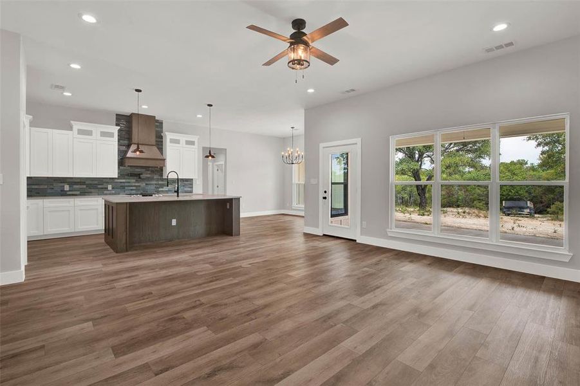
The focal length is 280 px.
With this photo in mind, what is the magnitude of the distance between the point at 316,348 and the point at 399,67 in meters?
4.12

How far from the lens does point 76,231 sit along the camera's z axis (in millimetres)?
6371

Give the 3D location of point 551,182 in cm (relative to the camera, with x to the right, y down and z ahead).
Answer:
(338, -14, 365)

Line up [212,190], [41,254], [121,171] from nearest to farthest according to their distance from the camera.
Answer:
[41,254] → [121,171] → [212,190]

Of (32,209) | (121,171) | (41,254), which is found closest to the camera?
(41,254)

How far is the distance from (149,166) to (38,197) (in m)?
2.39

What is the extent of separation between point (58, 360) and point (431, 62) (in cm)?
527

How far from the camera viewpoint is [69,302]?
282 cm

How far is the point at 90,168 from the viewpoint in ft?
21.8

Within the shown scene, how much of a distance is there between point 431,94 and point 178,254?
4.99 meters

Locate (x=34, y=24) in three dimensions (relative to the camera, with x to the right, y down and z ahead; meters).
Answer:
(-2.93, -1.94, 3.24)

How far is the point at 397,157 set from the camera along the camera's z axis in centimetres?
521

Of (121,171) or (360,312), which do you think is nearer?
(360,312)

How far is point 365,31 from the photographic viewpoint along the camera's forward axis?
335cm

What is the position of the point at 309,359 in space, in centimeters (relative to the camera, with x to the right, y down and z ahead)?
(14, 113, 192)

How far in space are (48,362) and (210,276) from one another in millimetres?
1837

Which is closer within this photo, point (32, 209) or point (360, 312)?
point (360, 312)

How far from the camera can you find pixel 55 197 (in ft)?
20.3

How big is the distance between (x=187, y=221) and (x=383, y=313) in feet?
15.2

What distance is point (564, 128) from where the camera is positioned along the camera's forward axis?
358cm

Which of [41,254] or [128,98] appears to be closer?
[41,254]

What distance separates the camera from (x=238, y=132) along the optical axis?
986 cm

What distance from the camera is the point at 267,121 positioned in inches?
328
